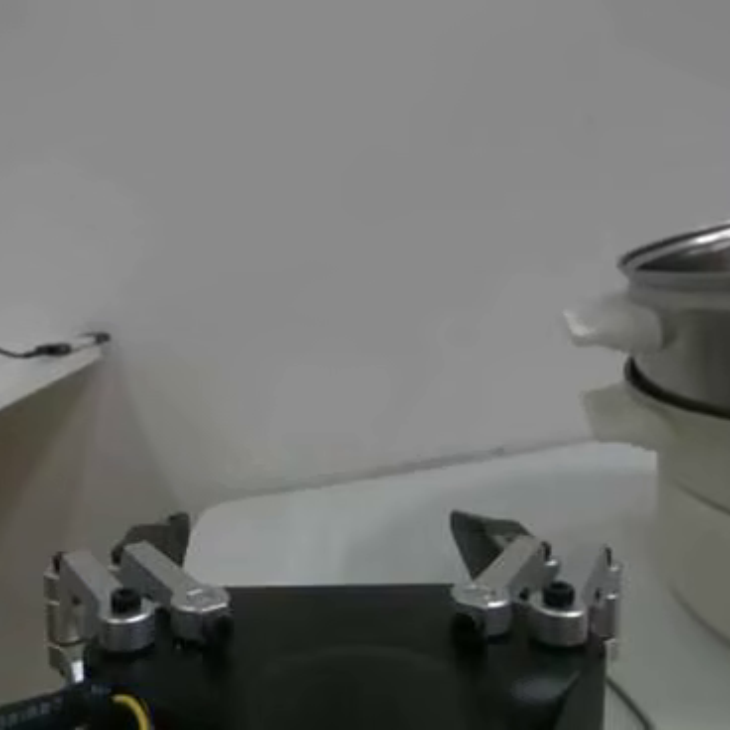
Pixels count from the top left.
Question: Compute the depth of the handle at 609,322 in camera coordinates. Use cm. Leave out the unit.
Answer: 37.1

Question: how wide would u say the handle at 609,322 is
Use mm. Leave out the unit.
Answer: 57

